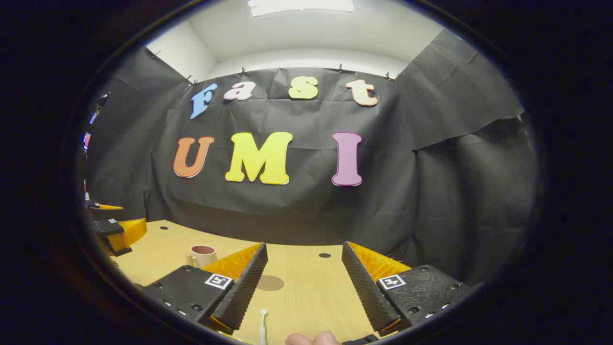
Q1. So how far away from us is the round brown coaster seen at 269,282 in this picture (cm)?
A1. About 34.3 centimeters

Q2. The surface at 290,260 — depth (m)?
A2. About 0.528 meters

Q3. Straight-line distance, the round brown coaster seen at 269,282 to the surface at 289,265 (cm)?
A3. About 14.4 centimeters

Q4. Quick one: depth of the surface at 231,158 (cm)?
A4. About 80.0 centimeters

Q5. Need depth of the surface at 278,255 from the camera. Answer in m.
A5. About 0.570 meters

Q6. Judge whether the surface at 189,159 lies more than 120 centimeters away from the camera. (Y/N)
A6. N

